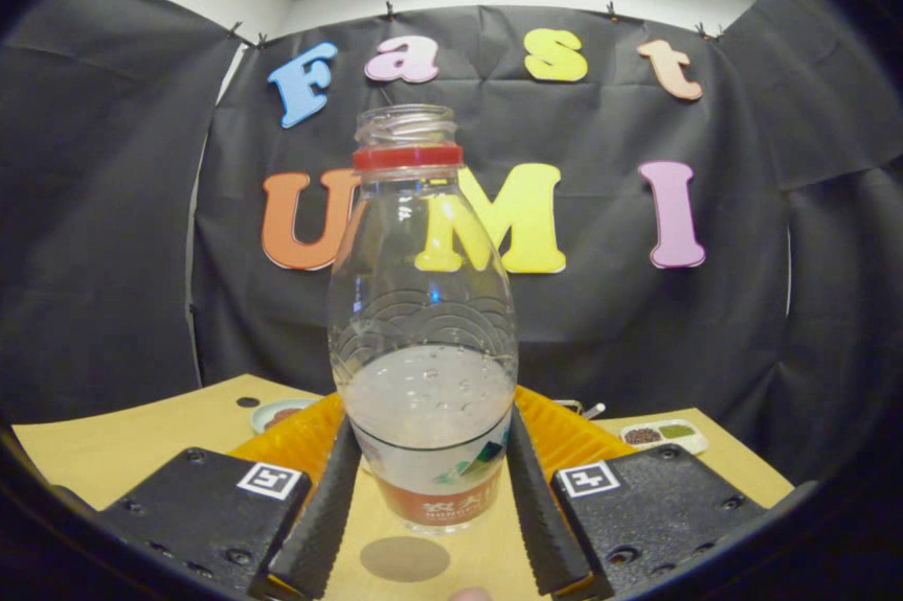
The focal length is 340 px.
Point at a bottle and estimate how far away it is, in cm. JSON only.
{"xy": [424, 348], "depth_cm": 9.1}
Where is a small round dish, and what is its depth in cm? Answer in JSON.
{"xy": [261, 416], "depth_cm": 53.3}
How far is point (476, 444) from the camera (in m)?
0.10
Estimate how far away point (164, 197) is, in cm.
85.4
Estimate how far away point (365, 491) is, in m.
0.35
